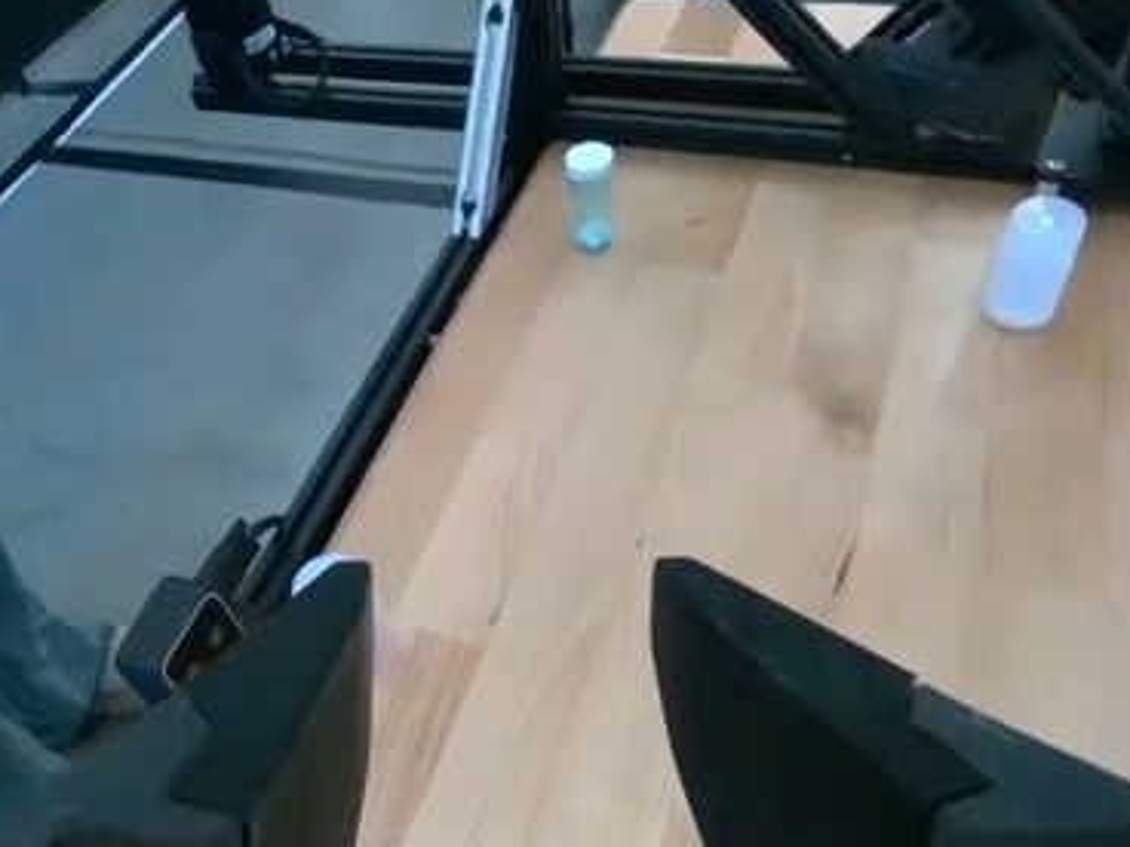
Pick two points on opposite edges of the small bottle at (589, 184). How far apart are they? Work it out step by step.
True size ≈ 6.6 cm
Edge pixels: (589, 142), (589, 253)
Size in pixels = 253 - 142 = 111 px
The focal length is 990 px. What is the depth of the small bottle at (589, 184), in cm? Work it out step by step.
Distance = focal length · true size / size in pixels = 990 · 6.6 / 111 = 58.9 cm
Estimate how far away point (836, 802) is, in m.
0.072
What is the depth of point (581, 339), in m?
0.552
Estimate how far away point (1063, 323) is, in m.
0.497
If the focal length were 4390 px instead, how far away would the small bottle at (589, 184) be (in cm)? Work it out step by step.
Distance = focal length · true size / size in pixels = 4390 · 6.6 / 111 = 261.0 cm
